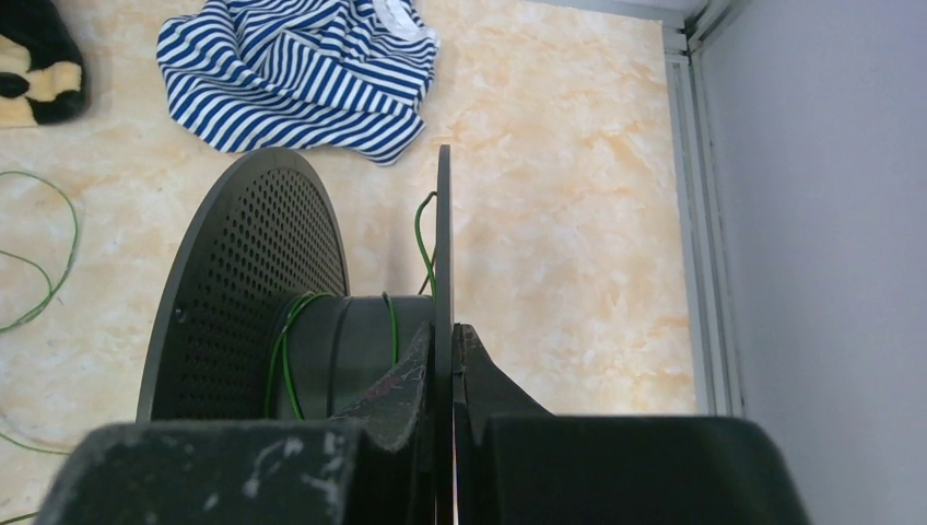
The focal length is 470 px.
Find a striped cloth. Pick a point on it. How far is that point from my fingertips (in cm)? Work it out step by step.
Where the fingertips would meet: at (451, 331), depth ≈ 14.9 cm
Striped cloth: at (294, 73), depth ≈ 38.5 cm
Forward = object depth - fingertip depth = 38.5 - 14.9 = 23.6 cm
Right of the fingertips ≈ -13.5 cm
Down from the fingertips ≈ -17.8 cm
Total distance = sqrt(forward^2 + right^2 + down^2) = sqrt(23.6^2 + (-13.5)^2 + (-17.8)^2) = 32.5 cm
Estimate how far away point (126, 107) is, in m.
0.401
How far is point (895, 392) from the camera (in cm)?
33.6
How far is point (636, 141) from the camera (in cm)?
47.3
